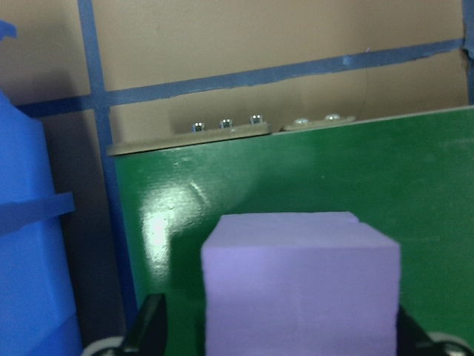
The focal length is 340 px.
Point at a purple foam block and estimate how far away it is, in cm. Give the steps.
Location: (300, 285)
Endpoints: (204, 284), (399, 284)
Size in pixels = 399 - 204 = 195 px
Actual size ≈ 6.9 cm
Depth = focal length · actual size / size in pixels = 340 · 6.9 / 195 = 12.0 cm
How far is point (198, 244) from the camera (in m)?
0.173
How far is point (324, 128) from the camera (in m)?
0.163
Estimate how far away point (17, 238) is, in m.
0.198
